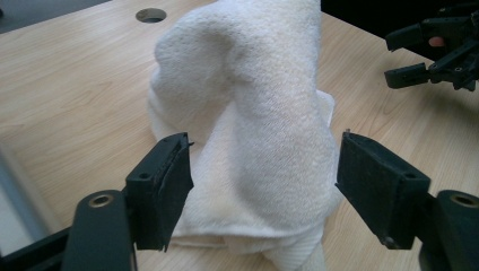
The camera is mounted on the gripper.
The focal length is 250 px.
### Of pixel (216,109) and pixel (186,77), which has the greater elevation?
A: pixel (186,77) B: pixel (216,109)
A: pixel (186,77)

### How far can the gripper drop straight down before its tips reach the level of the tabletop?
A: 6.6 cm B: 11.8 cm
B: 11.8 cm

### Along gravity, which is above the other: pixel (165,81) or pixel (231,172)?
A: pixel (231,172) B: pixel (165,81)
B: pixel (165,81)

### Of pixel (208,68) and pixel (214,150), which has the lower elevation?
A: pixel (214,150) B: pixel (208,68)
A: pixel (214,150)

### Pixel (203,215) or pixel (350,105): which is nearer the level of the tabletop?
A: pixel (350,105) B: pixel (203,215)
A: pixel (350,105)

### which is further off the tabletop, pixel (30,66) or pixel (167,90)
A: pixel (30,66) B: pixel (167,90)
B: pixel (167,90)

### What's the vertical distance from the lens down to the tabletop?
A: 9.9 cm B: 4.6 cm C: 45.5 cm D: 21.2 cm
D: 21.2 cm

